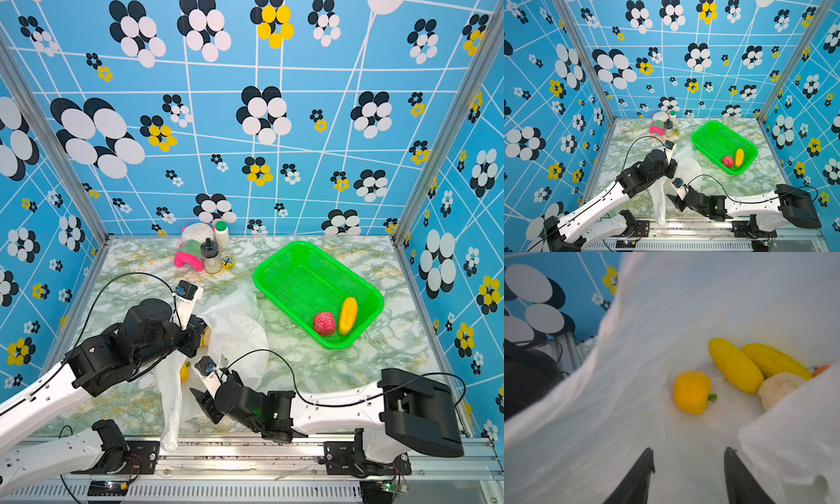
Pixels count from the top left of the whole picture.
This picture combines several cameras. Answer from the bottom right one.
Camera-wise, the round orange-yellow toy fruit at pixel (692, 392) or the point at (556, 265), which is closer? The round orange-yellow toy fruit at pixel (692, 392).
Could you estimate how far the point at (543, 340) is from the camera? 457 mm.
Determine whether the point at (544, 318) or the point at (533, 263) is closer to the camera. The point at (533, 263).
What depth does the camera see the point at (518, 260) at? 348 mm.
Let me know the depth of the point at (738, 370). 229 mm.
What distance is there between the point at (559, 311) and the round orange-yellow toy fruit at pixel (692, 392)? 467 mm.
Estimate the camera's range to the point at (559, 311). 434 mm.
